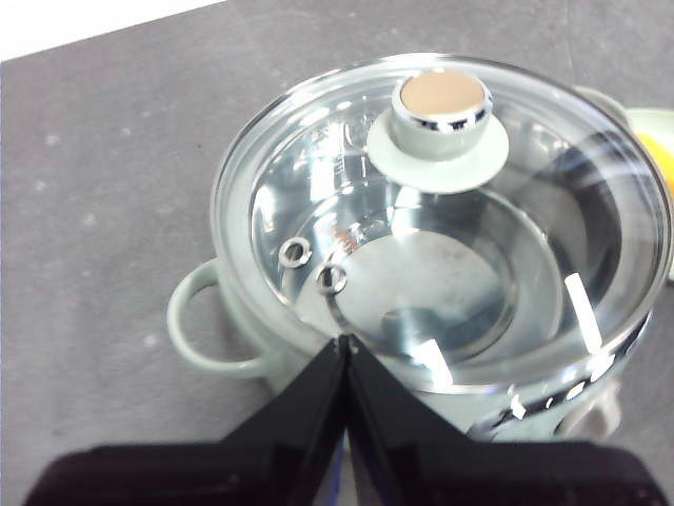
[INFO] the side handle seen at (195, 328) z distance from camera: 15.0 in
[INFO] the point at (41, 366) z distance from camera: 14.5 in
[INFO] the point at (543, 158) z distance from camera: 12.4 in
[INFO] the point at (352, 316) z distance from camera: 11.4 in
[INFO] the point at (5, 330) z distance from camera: 15.3 in
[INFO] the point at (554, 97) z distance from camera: 12.0 in
